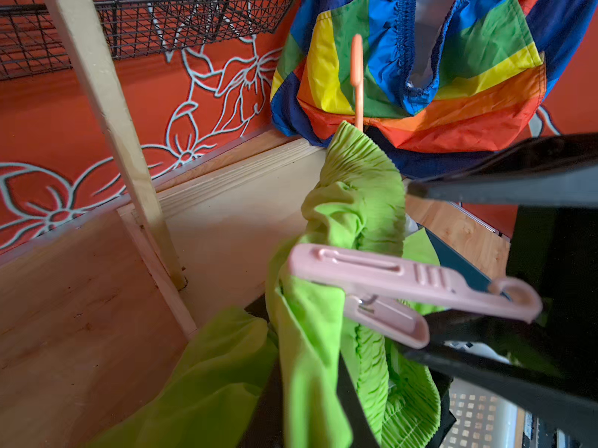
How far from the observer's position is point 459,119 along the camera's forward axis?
1.385 ft

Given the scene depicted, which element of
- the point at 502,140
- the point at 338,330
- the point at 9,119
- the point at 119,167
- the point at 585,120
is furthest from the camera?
the point at 585,120

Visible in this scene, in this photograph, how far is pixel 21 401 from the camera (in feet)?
0.95

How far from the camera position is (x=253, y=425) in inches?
2.45

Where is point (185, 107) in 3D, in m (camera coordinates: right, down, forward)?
(-0.213, -0.208, 0.478)

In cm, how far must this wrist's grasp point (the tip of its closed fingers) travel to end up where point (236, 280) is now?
33.0

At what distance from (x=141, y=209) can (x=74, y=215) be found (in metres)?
0.29

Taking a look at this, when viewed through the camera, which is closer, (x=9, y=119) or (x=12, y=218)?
(x=9, y=119)

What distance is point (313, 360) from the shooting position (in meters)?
0.08

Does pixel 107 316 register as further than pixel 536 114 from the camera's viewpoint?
No

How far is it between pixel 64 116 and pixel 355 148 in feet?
1.36

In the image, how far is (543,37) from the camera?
33.0 centimetres

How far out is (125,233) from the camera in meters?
0.42

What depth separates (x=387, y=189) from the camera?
14.8cm

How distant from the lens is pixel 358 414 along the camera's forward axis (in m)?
0.07

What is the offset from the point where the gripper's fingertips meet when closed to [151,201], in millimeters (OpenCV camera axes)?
(-144, -69, 148)

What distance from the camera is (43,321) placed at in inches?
13.18

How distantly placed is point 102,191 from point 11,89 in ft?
0.58

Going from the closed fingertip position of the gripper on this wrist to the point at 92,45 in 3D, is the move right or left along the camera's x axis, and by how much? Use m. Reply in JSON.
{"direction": "left", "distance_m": 0.120}

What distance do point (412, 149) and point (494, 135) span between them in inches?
5.19

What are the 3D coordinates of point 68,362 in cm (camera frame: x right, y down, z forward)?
(-27.7, 15.6, 31.6)

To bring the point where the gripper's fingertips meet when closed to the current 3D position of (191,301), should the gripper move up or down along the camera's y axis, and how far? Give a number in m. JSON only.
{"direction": "down", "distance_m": 0.060}

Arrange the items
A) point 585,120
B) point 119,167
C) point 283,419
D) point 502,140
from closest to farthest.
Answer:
point 283,419 < point 119,167 < point 502,140 < point 585,120

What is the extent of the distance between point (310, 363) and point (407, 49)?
466 millimetres

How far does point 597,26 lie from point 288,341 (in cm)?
68.5

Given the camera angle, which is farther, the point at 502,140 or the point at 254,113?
the point at 254,113

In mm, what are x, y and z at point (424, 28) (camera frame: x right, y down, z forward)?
(196, -287, 379)
